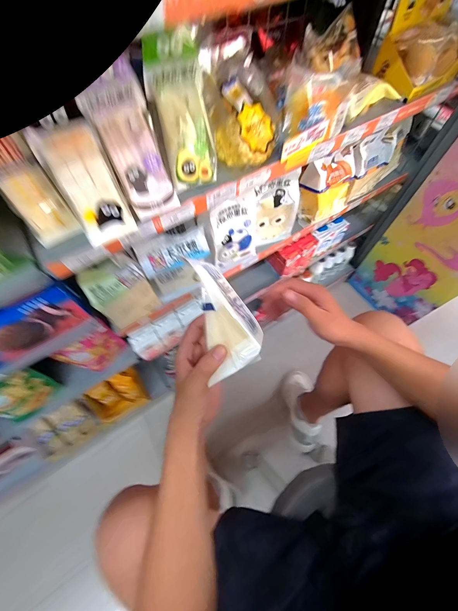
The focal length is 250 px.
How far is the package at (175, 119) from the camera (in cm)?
33.2
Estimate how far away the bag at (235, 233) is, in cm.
52.2
